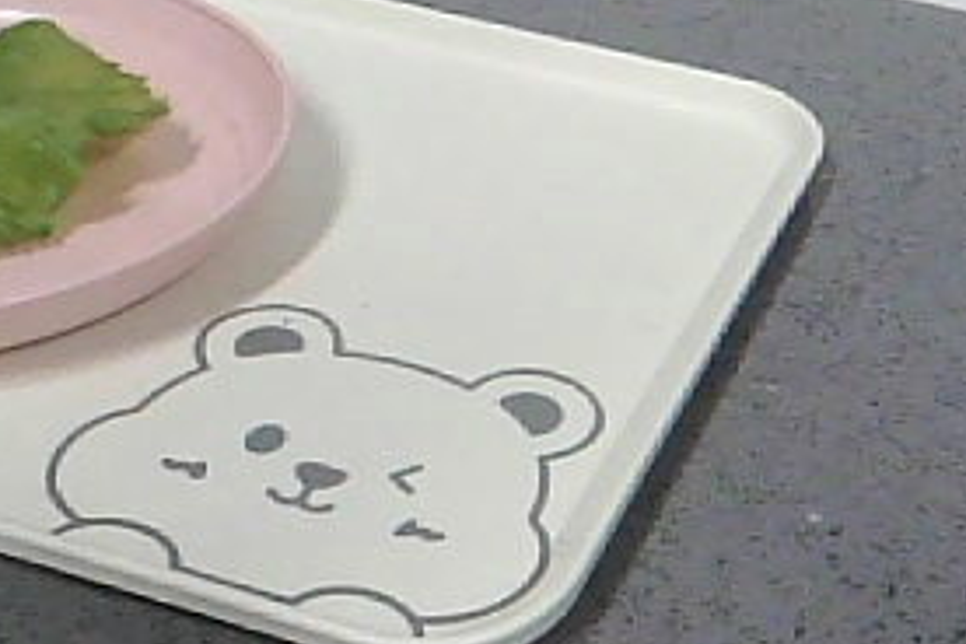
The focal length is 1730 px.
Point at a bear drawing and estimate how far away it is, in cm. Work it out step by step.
Location: (362, 491)
Endpoints: (118, 412), (545, 523)
Size in the image = √((545 − 118)² + (523 − 412)²) = 441 px
Real size ≈ 10.6 cm
Depth = focal length × real size ÷ size in the image = 1730 × 10.6 ÷ 441 = 41.6 cm
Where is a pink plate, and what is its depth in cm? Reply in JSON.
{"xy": [152, 211], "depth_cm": 46.8}
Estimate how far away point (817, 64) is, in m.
0.594
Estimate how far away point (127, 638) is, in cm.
35.2
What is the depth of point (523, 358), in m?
0.438
